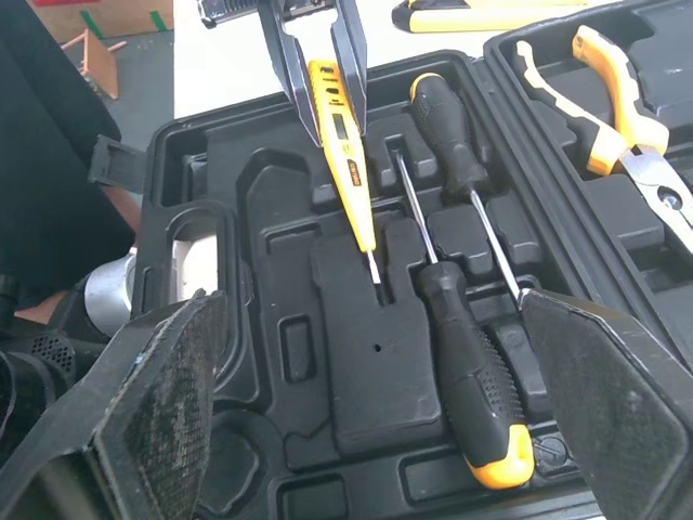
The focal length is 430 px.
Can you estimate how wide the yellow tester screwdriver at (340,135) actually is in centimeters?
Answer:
1.6
